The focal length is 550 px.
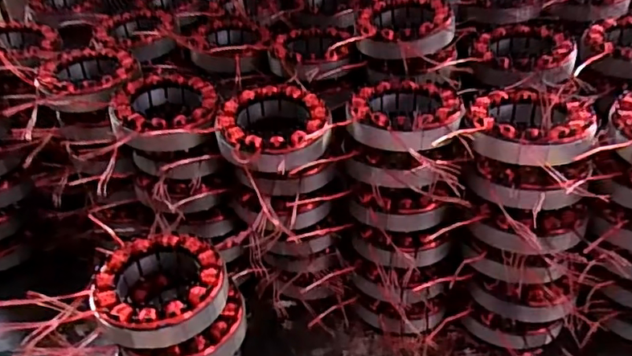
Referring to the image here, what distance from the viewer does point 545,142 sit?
36.5 cm

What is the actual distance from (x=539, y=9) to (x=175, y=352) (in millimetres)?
500

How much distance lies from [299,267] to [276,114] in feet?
0.43

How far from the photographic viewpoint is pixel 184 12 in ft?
1.94

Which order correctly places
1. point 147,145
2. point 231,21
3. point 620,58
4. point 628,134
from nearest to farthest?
1. point 628,134
2. point 147,145
3. point 620,58
4. point 231,21

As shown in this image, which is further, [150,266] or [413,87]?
[413,87]

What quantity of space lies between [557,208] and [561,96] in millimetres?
88

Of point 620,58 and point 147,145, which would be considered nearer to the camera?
point 147,145

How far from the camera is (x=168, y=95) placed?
46.1 centimetres

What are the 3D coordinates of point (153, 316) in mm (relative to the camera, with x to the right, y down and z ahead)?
(-100, 85, 330)

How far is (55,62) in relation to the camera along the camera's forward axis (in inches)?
18.90

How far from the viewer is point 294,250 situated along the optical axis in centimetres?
45.7

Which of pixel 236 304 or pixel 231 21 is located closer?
pixel 236 304

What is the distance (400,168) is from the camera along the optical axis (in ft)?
1.33

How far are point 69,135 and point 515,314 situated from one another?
0.40 m

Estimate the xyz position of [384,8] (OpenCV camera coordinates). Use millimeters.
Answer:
(64, -158, 512)

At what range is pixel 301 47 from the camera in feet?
1.80

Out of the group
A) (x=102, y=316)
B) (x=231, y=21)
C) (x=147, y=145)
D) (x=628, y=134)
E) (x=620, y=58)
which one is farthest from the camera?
(x=231, y=21)

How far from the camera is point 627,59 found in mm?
465

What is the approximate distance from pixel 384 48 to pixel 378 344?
25.3cm

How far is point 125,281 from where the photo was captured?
0.37 metres

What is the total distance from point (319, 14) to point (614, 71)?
11.65 inches

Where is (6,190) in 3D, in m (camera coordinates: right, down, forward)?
(-0.294, 0.011, 0.508)
